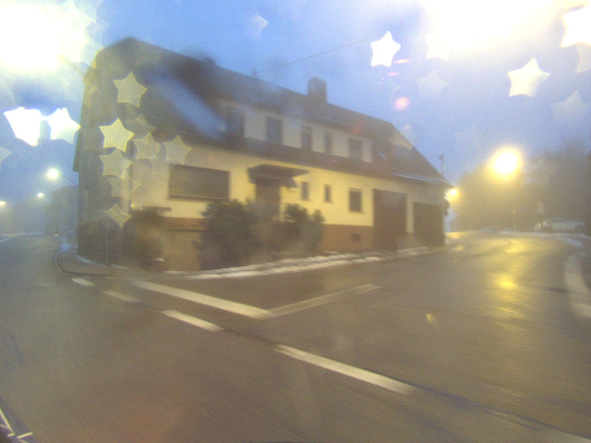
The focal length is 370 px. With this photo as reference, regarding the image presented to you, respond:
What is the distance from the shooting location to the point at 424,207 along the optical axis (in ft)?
83.6

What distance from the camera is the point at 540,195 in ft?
129

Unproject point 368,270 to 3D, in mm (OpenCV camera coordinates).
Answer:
(2430, 1605, 12429)

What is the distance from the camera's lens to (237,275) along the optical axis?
1107 cm

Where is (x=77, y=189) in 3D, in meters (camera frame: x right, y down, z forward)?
(-12.20, -1.74, 20.32)

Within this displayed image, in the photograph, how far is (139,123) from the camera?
1.99m

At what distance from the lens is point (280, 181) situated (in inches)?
710

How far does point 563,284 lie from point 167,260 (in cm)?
1134

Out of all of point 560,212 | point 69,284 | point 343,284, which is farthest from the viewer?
point 560,212

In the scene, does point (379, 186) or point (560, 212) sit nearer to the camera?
point (379, 186)

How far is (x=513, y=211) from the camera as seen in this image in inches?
1858

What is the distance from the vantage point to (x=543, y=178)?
3897 centimetres

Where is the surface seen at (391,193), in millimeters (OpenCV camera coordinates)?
(6069, -1744, 23423)

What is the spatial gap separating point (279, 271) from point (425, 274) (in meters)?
4.55

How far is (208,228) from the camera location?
50.6ft

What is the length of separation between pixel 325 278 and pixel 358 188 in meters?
11.7

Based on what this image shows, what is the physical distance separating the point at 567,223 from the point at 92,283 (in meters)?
43.4

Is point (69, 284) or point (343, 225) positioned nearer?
point (69, 284)

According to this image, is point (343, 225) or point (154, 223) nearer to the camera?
point (154, 223)

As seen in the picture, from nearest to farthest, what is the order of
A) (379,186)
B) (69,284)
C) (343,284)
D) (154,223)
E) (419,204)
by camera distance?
(69,284) < (154,223) < (343,284) < (379,186) < (419,204)

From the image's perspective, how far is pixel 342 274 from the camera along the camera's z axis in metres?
11.5

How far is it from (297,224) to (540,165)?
34862 millimetres

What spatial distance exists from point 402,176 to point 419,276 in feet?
46.3
